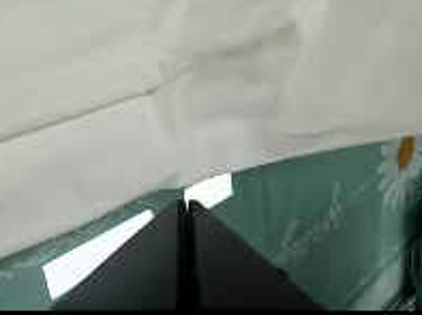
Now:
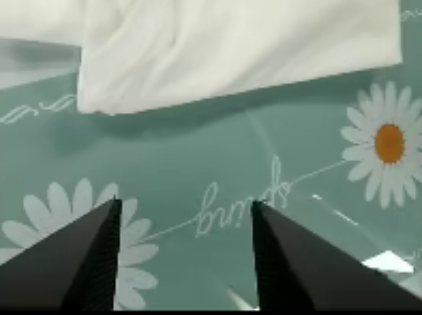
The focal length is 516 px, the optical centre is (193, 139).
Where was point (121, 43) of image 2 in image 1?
out of view
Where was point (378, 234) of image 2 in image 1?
out of view
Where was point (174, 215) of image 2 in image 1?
out of view
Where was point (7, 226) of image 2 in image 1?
out of view
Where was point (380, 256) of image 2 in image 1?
out of view
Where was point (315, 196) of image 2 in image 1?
out of view
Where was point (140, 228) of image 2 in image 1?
out of view
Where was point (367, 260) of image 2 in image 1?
out of view
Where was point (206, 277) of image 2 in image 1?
out of view
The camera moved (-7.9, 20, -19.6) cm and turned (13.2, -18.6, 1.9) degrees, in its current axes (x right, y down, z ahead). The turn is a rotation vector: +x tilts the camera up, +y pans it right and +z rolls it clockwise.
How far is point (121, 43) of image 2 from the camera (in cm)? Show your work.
Match in image 1: out of view, so can't triangulate
Depth ≈ 38.1 cm
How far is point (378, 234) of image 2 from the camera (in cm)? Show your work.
Match in image 1: out of view, so can't triangulate
Depth ≈ 48.0 cm
